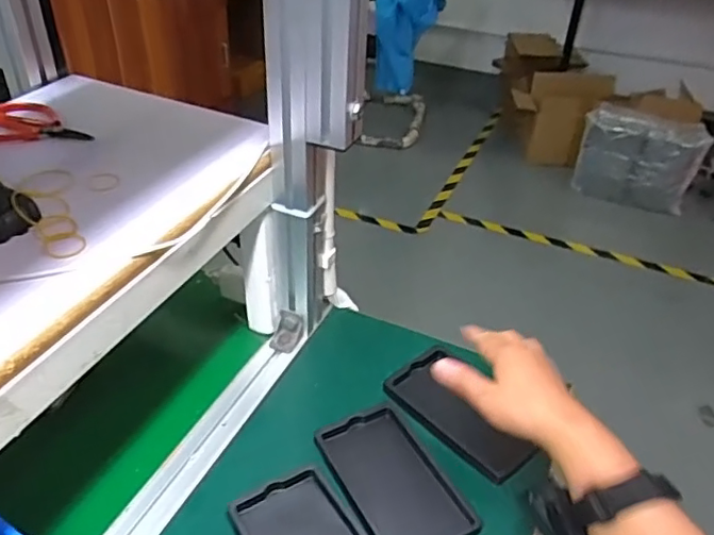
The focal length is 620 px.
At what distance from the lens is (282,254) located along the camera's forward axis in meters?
0.669

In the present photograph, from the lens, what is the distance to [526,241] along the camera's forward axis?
2186 mm

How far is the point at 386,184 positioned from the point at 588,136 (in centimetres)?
77.0

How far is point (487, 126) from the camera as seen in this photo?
279.8 centimetres

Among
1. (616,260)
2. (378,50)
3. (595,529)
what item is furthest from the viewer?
(378,50)

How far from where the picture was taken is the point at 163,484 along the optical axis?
0.560 meters

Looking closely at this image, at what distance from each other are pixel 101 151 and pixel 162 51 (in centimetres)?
189.5

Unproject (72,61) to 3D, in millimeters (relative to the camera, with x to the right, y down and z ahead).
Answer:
(-1103, -798, 2415)

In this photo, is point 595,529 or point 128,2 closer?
point 595,529

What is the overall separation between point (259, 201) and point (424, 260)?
163.5cm

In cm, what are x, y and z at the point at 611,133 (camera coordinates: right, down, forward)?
(90.8, -47.7, 228.0)

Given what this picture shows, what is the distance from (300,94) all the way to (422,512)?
1.276ft

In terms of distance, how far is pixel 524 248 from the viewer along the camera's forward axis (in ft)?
7.154

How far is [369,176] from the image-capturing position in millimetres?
2549

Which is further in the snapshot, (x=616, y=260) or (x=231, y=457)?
(x=616, y=260)

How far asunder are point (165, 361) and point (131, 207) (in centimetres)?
28.2

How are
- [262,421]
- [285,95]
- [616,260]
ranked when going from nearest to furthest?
[285,95] < [262,421] < [616,260]

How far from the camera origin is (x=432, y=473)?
58.4 centimetres

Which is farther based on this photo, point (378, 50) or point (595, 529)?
point (378, 50)

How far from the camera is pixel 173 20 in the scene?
88.51 inches

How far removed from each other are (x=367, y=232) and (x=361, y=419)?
1647 mm

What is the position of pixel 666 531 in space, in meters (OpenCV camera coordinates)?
(0.213, 0.182, 0.424)

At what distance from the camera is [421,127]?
2.659 metres
